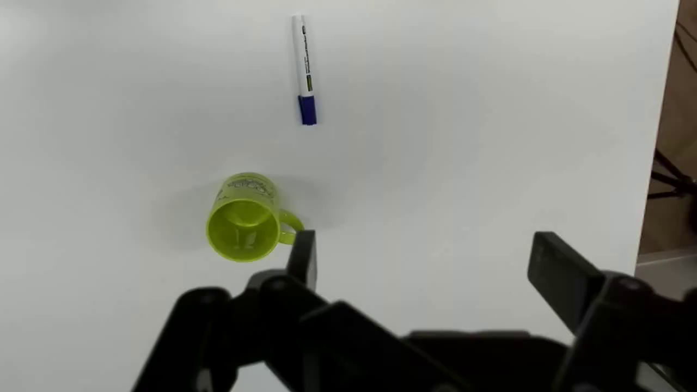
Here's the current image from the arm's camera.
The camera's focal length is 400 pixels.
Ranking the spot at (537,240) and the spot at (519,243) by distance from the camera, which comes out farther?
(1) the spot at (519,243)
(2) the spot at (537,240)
(1) the spot at (519,243)
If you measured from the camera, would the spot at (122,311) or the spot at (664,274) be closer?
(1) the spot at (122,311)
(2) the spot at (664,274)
(1) the spot at (122,311)
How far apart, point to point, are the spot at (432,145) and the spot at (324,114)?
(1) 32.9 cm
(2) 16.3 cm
(2) 16.3 cm
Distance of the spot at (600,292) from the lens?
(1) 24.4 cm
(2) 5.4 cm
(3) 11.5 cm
(3) 11.5 cm
